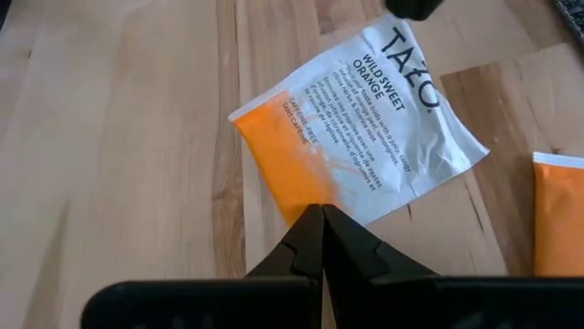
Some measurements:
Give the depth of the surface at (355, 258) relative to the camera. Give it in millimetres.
66
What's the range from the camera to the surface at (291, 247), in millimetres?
71
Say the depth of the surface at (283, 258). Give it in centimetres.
6.5
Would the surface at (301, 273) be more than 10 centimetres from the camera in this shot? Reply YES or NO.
NO
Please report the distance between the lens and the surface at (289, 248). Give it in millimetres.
71
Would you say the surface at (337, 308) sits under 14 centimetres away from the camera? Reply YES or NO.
YES
